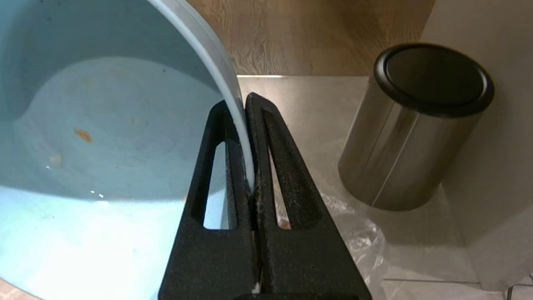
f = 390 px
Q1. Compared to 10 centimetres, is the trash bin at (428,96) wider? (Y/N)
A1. Y

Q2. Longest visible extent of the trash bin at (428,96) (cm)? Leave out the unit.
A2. 36.6

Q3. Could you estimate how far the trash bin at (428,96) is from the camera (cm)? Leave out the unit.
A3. 67.4

